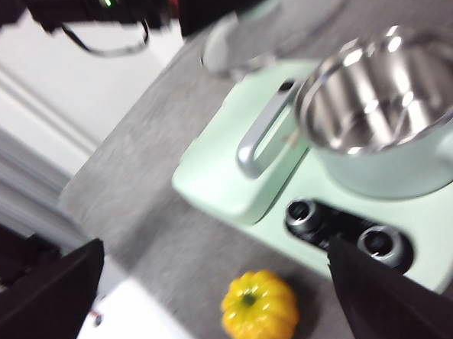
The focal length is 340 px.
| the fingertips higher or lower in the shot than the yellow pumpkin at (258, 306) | Higher |
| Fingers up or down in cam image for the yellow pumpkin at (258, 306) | Down |
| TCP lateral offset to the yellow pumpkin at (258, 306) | Right by 4.5 cm |
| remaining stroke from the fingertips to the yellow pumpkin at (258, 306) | 17.4 cm |
